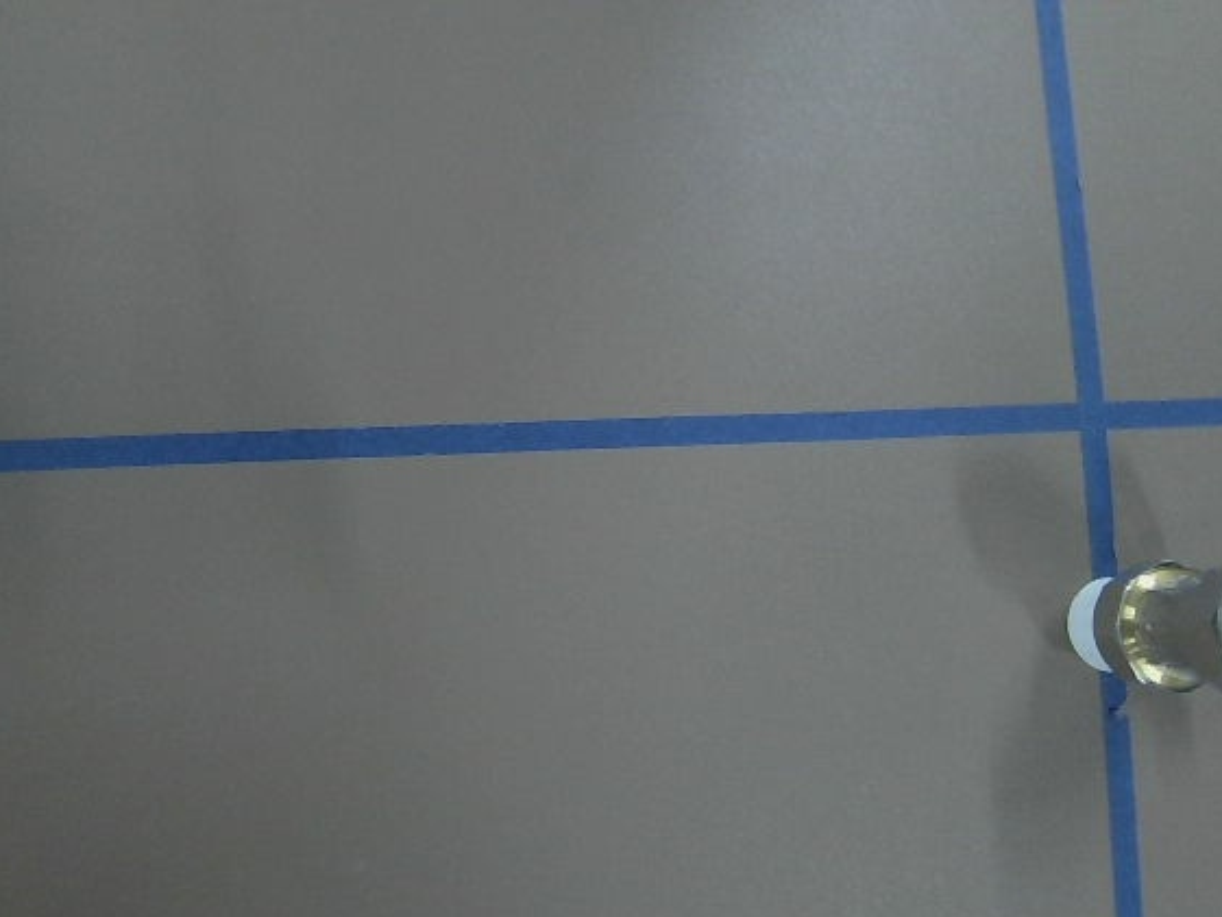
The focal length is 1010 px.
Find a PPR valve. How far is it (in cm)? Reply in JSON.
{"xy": [1170, 626], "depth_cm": 30.1}
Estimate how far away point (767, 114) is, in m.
0.352
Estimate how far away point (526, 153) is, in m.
0.343
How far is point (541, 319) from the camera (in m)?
0.341
